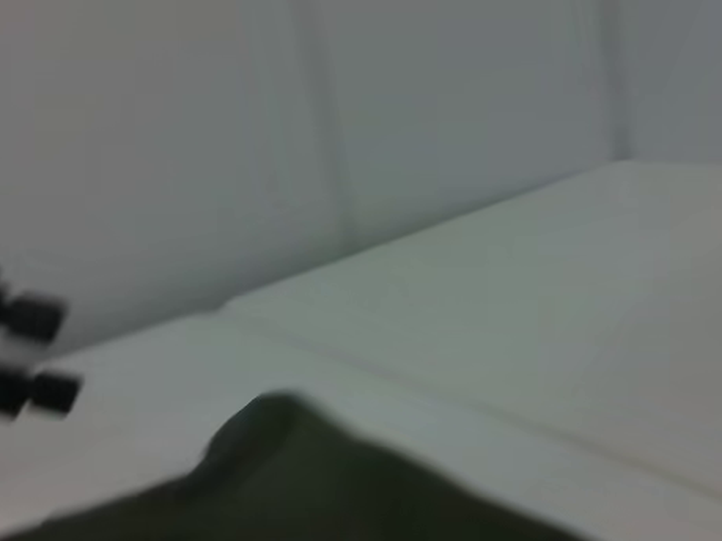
Is the camera more than 200cm away from the surface at [563, 187]?
No.
The surface at [563, 187] from the surface at [414, 307], distance? (in cm) Leave out the unit.
39.7
Please give distance of the surface at [121, 349] from the surface at [417, 280]. (in cm) Leave out the unit.
26.1
what is distance of the surface at [417, 280] to the camera
(in cm) Leave out the unit.
84.6
How far is it from the surface at [139, 156] over to the surface at [433, 197]? (in cm) Leave out the unit.
33.6
Along the camera's depth axis, how much farther is the surface at [617, 162] than the surface at [414, 307]? (in cm) Leave out the unit.
40.3
